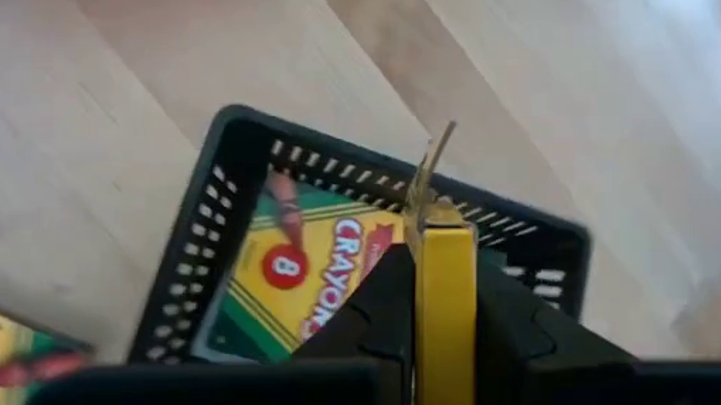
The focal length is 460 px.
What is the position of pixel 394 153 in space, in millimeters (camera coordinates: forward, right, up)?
(226, 17, 24)

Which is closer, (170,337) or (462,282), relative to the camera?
(462,282)

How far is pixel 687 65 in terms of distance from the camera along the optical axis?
0.946 feet

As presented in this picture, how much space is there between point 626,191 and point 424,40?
15.0cm

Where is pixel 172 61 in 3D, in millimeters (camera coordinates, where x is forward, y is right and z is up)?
(204, -82, 62)

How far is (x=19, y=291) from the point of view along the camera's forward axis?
18.0 centimetres

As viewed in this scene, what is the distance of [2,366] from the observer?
167 mm

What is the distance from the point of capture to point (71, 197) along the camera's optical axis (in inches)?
7.40

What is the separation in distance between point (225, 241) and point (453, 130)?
0.417 ft

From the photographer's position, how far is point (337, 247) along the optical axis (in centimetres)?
18.9

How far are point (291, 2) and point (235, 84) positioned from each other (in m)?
0.050

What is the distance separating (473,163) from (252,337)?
0.136 m

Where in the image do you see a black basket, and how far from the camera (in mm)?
[210,241], 165 mm

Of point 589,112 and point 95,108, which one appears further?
point 589,112

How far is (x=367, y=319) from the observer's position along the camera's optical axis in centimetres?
7.0

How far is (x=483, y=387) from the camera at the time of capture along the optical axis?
0.248ft

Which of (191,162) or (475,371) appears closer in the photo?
(475,371)

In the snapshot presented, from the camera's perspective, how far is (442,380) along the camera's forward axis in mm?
74
